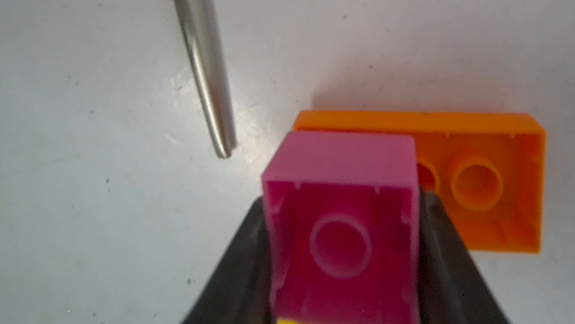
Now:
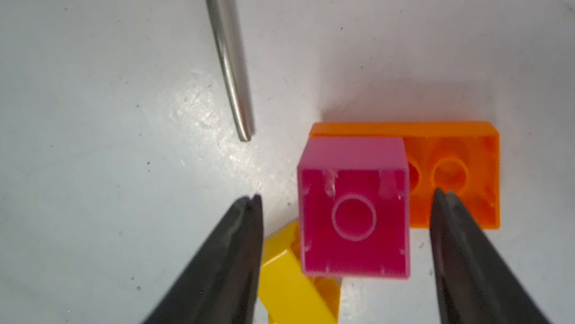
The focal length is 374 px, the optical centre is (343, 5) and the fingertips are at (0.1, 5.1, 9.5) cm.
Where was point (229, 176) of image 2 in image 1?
[206, 198]
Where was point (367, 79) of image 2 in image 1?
[378, 81]
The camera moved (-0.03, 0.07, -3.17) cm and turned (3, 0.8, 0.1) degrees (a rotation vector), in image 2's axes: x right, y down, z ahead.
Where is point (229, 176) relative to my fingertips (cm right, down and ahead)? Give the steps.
Same point in image 1: (206, 198)
Lens distortion: small
With the camera's turn undone = (206, 198) rotated by (-3, -0.8, -0.1) degrees = (196, 225)
Disparity in y = 225 − 176 = 49 px
Pixels from centre = 225 − 5 = 220 px
Depth = (focal length × move down − pixels from centre × move ahead) ÷ disparity = (374 × 0.07 − 220 × (-3.17)) ÷ 49 = (26.18 − (-697.4)) ÷ 49 = 723.58 ÷ 49 = 14.8 cm
Right of the camera ≈ -4.5 cm
Down from the camera ≈ 6.3 cm
From the fingertips = (right, down, depth) − fingertips = (-4.5, 6.3, 14.8) − (0.1, 5.1, 9.5) = (-4.6, 1.2, 5.3) cm
Between the fingers? no
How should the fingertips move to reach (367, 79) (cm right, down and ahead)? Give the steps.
Same point in image 1: (378, 81)
Lens distortion: small
With the camera's turn undone = (378, 81) rotated by (-3, -0.8, -0.1) degrees = (373, 101)
Disparity in y = 101 − 79 = 22 px
Pixels from centre = 101 − 5 = 96 px
Depth = (focal length × move down − pixels from centre × move ahead) ÷ disparity = (374 × 0.07 − 96 × (-3.17)) ÷ 22 = (26.18 − (-304.32)) ÷ 22 = 330.5 ÷ 22 = 15.0 cm
Right of the camera ≈ 0.9 cm
Down from the camera ≈ 2.8 cm
From the fingertips = (right, down, depth) − fingertips = (0.9, 2.8, 15.0) − (0.1, 5.1, 9.5) = (0.8, -2.3, 5.5) cm
Between the fingers? no
